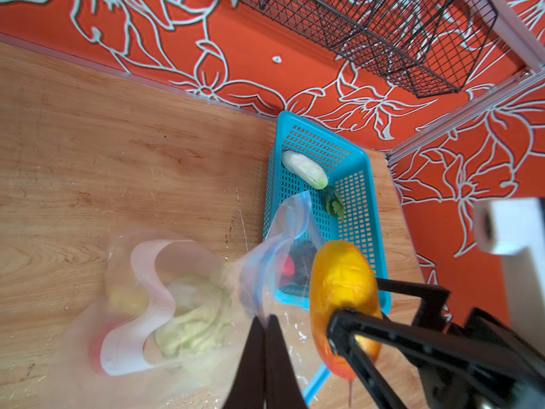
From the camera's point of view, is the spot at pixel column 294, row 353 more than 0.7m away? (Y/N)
N.

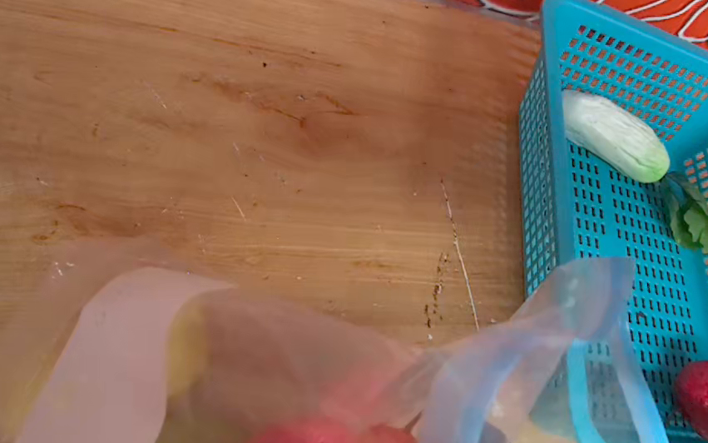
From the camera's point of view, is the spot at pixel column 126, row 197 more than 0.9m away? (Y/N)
N.

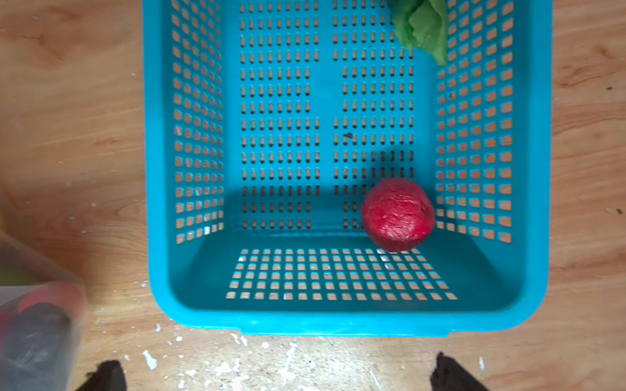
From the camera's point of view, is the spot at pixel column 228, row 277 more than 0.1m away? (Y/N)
Y.

